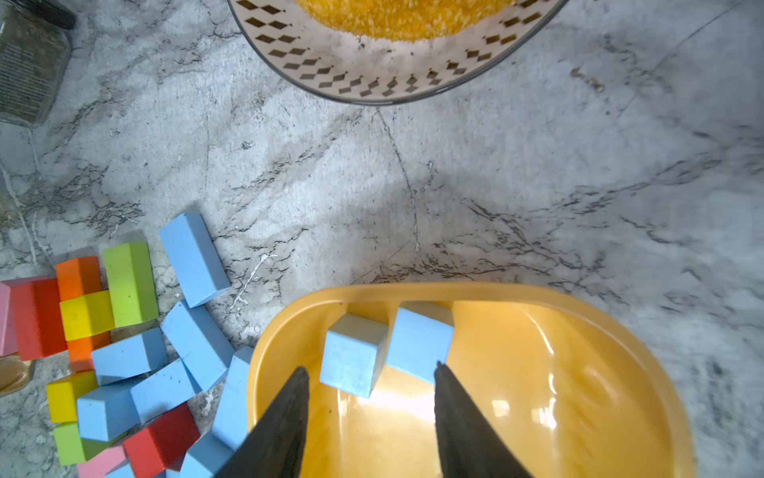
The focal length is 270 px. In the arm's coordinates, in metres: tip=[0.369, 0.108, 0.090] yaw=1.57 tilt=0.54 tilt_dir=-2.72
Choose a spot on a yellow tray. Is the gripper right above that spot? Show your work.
Yellow tray: pixel (574, 394)
Where the gripper would land: (395, 337)
Gap right in the image: about 0.090 m
Gap up in the image: about -0.025 m
Image right, in the arm's axes = (cos(yaw), sin(yaw)) = (cos(1.57), sin(1.57)) = (0.001, 1.000)
Image up, in the arm's axes = (-sin(yaw), cos(yaw)) = (-1.000, 0.001)
Move = gap right * image right + gap up * image up = 0.090 * (0.001, 1.000) + (-0.025) * (-1.000, 0.001) = (0.025, 0.090) m
Goal = tip + move = (0.369, 0.108) + (0.025, 0.090) = (0.394, 0.198) m
Distance to move = sqrt(0.025^2 + 0.090^2) = 0.093 m
Lined up (within 0.02 m)? 0.093 >= 0.02, so no
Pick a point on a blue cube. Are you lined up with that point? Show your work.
Blue cube: pixel (423, 327)
Where the gripper would land: (395, 337)
Gap right in the image: about 0.014 m
Gap up in the image: about 0.006 m
Image right, in the arm's axes = (cos(yaw), sin(yaw)) = (cos(1.57), sin(1.57)) = (0.001, 1.000)
Image up, in the arm's axes = (-sin(yaw), cos(yaw)) = (-1.000, 0.001)
Move = gap right * image right + gap up * image up = 0.014 * (0.001, 1.000) + 0.006 * (-1.000, 0.001) = (-0.006, 0.014) m
Goal = tip + move = (0.369, 0.108) + (-0.006, 0.014) = (0.363, 0.122) m
Distance to move = sqrt((-0.006)^2 + 0.014^2) = 0.015 m
Lined up (within 0.02 m)? 0.015 < 0.02, so yes
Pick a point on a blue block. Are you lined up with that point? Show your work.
Blue block: pixel (194, 259)
Where the gripper would land: (395, 337)
Gap right in the image: about -0.152 m
Gap up in the image: about 0.033 m
Image right, in the arm's axes = (cos(yaw), sin(yaw)) = (cos(1.57), sin(1.57)) = (0.001, 1.000)
Image up, in the arm's axes = (-sin(yaw), cos(yaw)) = (-1.000, 0.001)
Move = gap right * image right + gap up * image up = -0.152 * (0.001, 1.000) + 0.033 * (-1.000, 0.001) = (-0.033, -0.152) m
Goal = tip + move = (0.369, 0.108) + (-0.033, -0.152) = (0.336, -0.044) m
Distance to move = sqrt((-0.033)^2 + (-0.152)^2) = 0.156 m
Lined up (within 0.02 m)? 0.156 >= 0.02, so no
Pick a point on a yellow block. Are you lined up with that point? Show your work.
Yellow block: pixel (86, 312)
Where the gripper would land: (395, 337)
Gap right in the image: about -0.242 m
Gap up in the image: about -0.006 m (measured in the arm's xy plane; from this camera angle, the point appears above the landing spot)
Image right, in the arm's axes = (cos(yaw), sin(yaw)) = (cos(1.57), sin(1.57)) = (0.001, 1.000)
Image up, in the arm's axes = (-sin(yaw), cos(yaw)) = (-1.000, 0.001)
Move = gap right * image right + gap up * image up = -0.242 * (0.001, 1.000) + (-0.006) * (-1.000, 0.001) = (0.006, -0.242) m
Goal = tip + move = (0.369, 0.108) + (0.006, -0.242) = (0.375, -0.134) m
Distance to move = sqrt(0.006^2 + (-0.242)^2) = 0.242 m
Lined up (within 0.02 m)? 0.242 >= 0.02, so no
